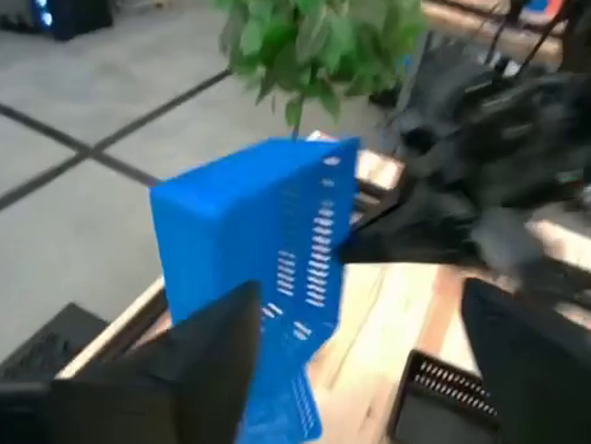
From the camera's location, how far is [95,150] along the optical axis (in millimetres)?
2305

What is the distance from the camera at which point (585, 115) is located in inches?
8.13

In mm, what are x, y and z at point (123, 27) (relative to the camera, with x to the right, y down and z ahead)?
(-1426, -1624, 3533)

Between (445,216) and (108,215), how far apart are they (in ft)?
6.453

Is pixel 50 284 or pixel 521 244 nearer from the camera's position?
pixel 521 244

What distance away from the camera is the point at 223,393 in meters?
0.079

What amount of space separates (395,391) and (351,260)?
33.5 centimetres

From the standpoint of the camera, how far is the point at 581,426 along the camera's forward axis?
6.0cm

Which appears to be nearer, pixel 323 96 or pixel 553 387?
pixel 553 387

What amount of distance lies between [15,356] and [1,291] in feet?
3.258

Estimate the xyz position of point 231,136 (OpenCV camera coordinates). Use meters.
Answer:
(-0.379, -0.514, 2.525)

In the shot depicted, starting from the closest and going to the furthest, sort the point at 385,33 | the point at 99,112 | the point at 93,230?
the point at 385,33
the point at 93,230
the point at 99,112

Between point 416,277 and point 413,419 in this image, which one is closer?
point 413,419

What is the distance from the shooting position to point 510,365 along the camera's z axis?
0.079 m

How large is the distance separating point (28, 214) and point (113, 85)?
1261 millimetres

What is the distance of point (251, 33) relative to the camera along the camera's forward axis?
0.392 metres

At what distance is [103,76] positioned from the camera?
9.497 ft

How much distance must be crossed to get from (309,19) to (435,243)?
0.247 m

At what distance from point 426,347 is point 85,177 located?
6.651 feet

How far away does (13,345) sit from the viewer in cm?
146.2

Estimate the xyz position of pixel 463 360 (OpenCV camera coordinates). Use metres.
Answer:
(0.237, 0.196, 0.562)

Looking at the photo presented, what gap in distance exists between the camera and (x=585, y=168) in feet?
0.689

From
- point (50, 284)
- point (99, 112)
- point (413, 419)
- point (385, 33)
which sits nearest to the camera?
point (385, 33)
